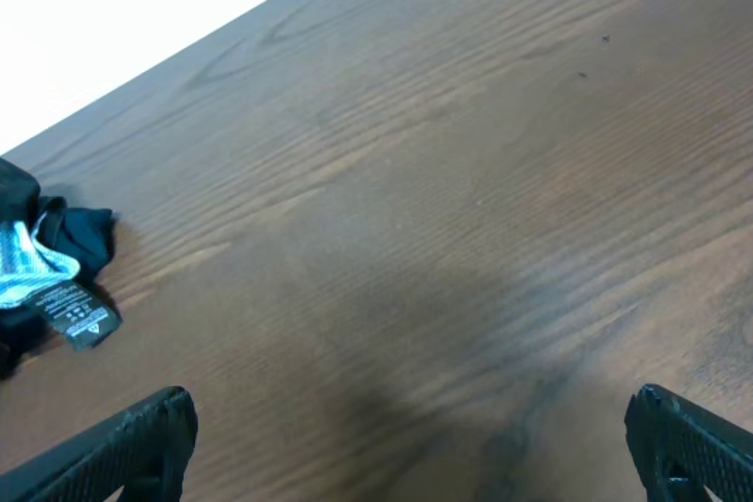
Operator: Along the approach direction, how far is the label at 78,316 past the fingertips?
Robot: In the gripper's forward direction, the gap from the tips to the label at 78,316 measures 0.167 meters.
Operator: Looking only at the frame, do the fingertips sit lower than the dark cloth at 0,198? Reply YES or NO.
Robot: YES.
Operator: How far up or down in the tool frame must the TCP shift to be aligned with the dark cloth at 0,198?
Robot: The gripper's vertical error to the dark cloth at 0,198, expressed in its own frame, is 0.036 meters down.
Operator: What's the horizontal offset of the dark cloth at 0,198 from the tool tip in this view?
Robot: The side-to-side move that centers the gripper on the dark cloth at 0,198 is 0.288 meters left.
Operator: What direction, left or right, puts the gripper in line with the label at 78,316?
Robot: The lateral correction needed for the label at 78,316 is to the left.
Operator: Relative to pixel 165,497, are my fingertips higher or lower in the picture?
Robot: In the picture, the fingertips appear higher than pixel 165,497.
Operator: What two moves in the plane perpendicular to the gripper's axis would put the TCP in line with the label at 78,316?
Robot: In gripper coordinates, pointing the fingers straight at the label at 78,316 calls for a shift of 0.211 meters left and 0.093 meters down.
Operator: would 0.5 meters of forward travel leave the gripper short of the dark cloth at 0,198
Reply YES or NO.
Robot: NO
